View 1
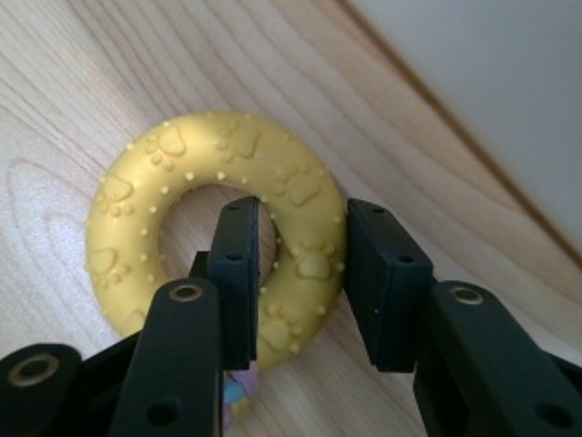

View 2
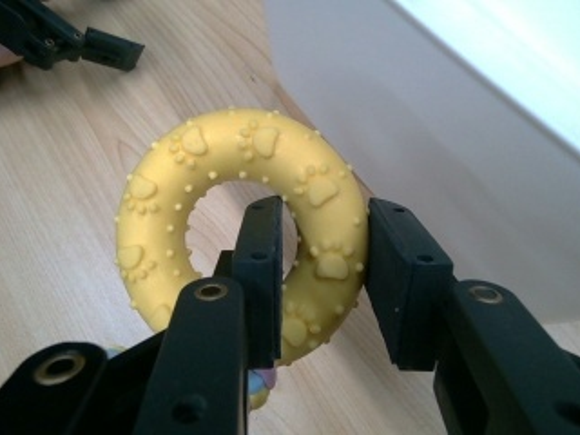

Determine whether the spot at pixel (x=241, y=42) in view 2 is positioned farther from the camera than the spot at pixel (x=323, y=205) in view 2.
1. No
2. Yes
2
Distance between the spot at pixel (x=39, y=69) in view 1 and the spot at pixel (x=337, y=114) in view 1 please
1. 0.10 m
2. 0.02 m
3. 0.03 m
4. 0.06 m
1
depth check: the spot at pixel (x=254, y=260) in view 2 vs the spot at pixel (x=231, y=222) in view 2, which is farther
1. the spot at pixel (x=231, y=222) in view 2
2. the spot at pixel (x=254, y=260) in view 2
1
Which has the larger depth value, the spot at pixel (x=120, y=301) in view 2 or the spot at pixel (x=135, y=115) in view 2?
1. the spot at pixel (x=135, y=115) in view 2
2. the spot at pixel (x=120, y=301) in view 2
1
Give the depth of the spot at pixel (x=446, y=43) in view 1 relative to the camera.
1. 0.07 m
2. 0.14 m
2
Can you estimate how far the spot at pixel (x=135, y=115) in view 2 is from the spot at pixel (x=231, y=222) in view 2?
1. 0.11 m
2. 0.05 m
1
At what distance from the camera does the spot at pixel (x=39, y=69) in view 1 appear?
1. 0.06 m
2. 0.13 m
2
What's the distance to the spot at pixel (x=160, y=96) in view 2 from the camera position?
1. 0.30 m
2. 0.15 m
1
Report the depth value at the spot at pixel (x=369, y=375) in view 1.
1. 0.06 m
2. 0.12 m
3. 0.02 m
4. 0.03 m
2
